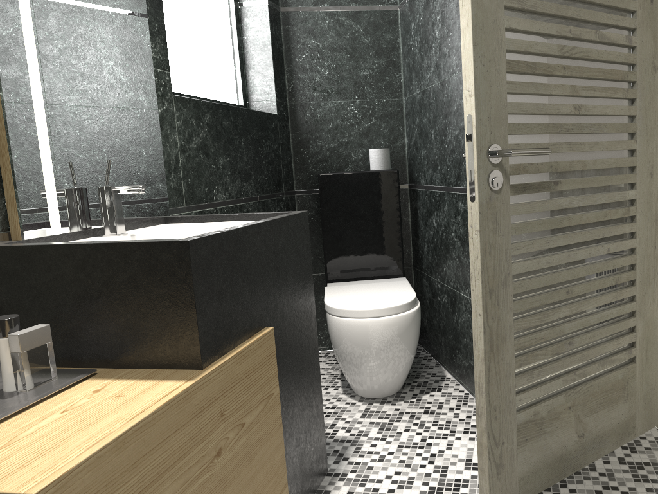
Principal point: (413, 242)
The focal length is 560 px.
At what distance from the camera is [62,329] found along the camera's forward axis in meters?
1.44

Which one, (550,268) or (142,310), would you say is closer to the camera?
(142,310)

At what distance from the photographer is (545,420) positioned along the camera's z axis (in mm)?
2027

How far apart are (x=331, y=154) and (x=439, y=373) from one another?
5.01 feet

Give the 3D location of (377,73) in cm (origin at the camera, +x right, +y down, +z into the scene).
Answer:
(-23, -108, 358)

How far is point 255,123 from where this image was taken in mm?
3077

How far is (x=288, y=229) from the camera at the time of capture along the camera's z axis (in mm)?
1930

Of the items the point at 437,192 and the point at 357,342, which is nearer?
the point at 357,342

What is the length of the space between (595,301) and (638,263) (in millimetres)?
305

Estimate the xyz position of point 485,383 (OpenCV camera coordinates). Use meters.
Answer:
(0.23, 0.46, 1.83)

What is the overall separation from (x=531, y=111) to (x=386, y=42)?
198 cm

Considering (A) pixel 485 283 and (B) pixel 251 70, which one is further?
(B) pixel 251 70

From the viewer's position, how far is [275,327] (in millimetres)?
1806

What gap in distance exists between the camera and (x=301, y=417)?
2.00 metres

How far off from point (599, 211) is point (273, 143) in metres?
1.97

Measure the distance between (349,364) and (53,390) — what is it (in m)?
1.63

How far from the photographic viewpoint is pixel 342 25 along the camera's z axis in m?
3.51

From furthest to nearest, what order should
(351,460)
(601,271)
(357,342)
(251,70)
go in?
(251,70), (357,342), (351,460), (601,271)

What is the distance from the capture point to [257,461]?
161cm

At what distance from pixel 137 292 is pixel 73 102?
76 cm

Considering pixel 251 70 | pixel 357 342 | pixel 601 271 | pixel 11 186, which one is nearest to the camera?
pixel 11 186

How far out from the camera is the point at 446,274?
3.13 m

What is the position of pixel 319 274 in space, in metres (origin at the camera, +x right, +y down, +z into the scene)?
(-0.62, 0.21, 3.70)
